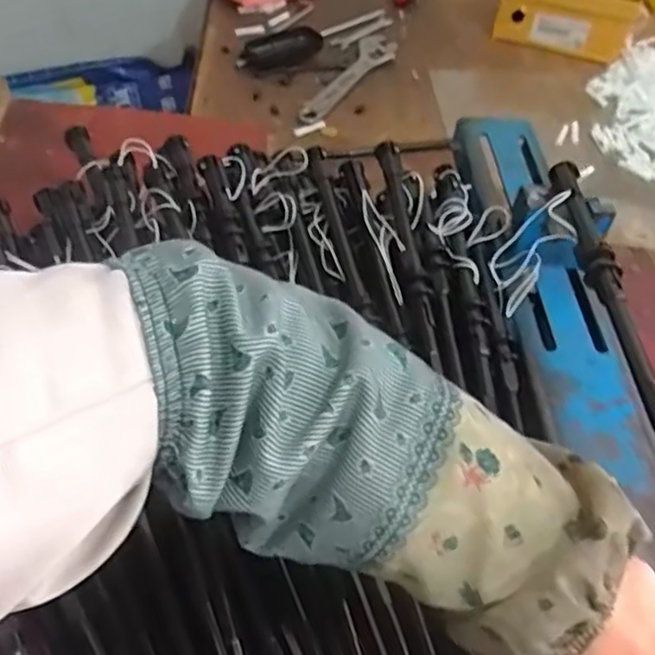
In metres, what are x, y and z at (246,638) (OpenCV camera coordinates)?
(-0.047, 0.182, 0.400)

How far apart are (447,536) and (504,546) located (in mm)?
22

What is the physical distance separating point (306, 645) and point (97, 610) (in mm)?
122

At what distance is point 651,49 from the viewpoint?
1.035 meters

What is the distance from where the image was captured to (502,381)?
1.621ft

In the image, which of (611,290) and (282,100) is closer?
(611,290)

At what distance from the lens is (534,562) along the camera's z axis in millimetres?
259

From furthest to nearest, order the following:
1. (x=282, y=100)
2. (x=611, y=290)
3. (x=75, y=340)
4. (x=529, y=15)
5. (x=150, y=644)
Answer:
(x=529, y=15) > (x=282, y=100) > (x=611, y=290) > (x=150, y=644) > (x=75, y=340)

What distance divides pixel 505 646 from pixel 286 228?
380 millimetres

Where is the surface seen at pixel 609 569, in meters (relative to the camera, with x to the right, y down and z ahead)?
(0.107, 0.092, 0.258)

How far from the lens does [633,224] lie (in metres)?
0.739

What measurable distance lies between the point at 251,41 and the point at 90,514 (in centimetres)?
89.9

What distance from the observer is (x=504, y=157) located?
72.8 cm

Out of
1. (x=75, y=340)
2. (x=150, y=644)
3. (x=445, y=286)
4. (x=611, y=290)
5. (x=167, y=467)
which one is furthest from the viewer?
(x=445, y=286)

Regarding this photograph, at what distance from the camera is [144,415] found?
22.3 centimetres

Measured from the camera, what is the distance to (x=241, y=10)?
1.053 metres

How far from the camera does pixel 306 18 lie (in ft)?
3.438

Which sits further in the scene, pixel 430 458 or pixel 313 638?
pixel 313 638

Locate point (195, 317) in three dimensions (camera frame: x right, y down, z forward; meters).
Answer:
(-0.046, -0.003, 0.236)

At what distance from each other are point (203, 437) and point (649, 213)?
26.83 inches

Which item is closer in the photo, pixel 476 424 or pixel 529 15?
pixel 476 424

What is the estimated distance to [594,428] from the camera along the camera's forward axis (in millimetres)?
465

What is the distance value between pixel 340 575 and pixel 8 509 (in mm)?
257
